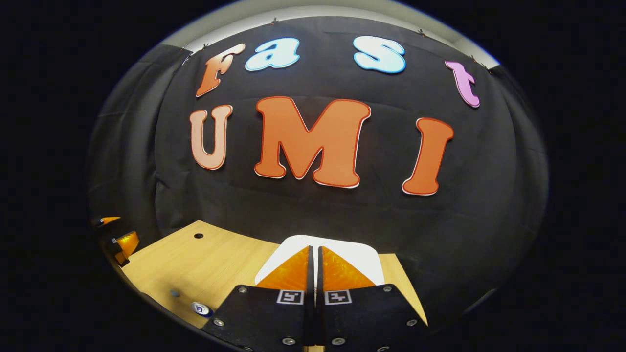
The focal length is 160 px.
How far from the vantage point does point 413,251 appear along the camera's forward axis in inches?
20.86

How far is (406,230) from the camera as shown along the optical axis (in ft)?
1.679

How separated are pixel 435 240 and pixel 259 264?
0.753 metres

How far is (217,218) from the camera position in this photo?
694 mm

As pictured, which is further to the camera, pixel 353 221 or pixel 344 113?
pixel 353 221

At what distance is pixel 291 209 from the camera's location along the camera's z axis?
568mm

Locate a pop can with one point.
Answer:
[201, 308]

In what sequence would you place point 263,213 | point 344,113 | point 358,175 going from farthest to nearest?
point 263,213 → point 358,175 → point 344,113

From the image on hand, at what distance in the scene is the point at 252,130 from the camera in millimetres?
490

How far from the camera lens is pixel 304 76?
1.307 ft

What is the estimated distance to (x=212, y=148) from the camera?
0.554 metres

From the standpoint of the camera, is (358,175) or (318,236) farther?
(318,236)

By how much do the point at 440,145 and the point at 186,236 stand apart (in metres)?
1.194

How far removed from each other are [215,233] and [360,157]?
0.791 metres

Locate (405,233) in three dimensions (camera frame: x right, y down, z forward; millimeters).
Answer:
(364, 241, 519)

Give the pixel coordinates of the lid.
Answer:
(362,256)

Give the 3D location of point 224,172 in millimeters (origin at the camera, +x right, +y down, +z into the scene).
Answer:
(-372, -37, 579)

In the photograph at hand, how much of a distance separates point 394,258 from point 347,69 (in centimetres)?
86.4

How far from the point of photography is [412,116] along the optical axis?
1.246 ft
